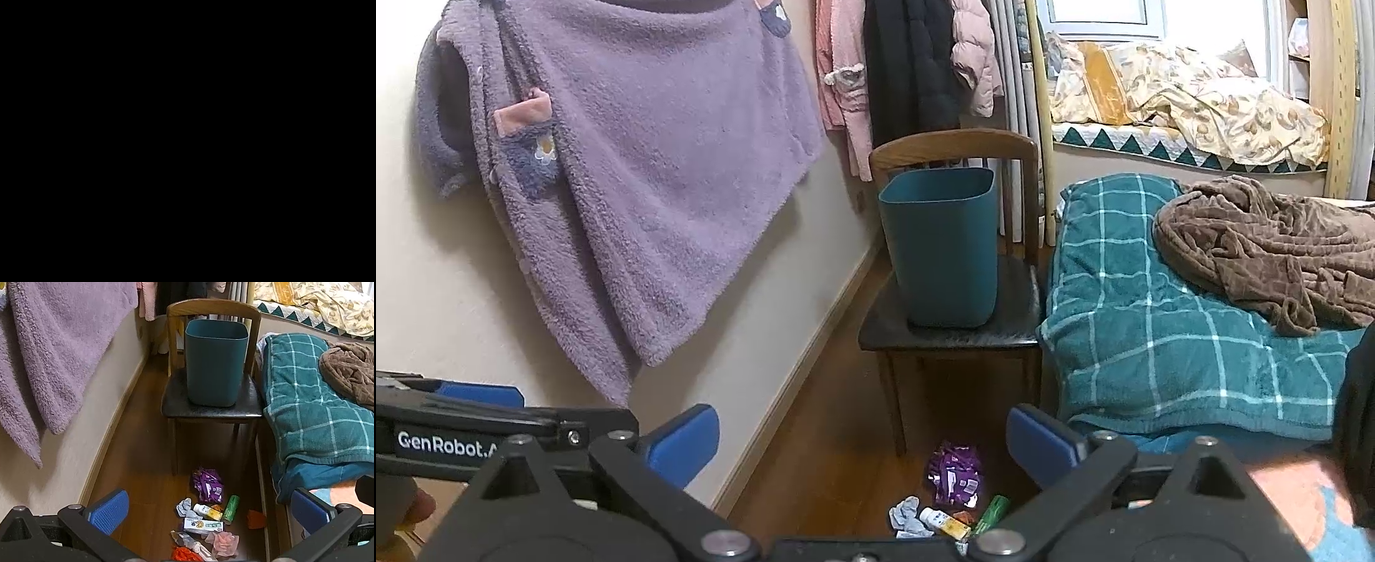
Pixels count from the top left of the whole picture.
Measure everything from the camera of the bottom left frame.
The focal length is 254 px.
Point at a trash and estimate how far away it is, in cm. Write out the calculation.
Location: (210, 515)
Endpoints: (193, 506), (220, 518)
Size in pixels = sqrt((220 - 193)^2 + (518 - 506)^2) = 30 px
Real size: about 13.4 cm
Distance = focal length * real size / size in pixels = 254 * 13.4 / 30 = 113.5 cm
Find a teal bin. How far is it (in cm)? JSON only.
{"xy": [215, 361], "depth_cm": 84.6}
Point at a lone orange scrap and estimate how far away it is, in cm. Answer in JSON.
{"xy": [256, 519], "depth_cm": 113.2}
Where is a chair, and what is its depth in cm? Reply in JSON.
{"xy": [213, 414], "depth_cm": 98.7}
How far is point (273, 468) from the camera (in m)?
0.950
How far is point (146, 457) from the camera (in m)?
1.362
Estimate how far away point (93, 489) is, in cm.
118.7
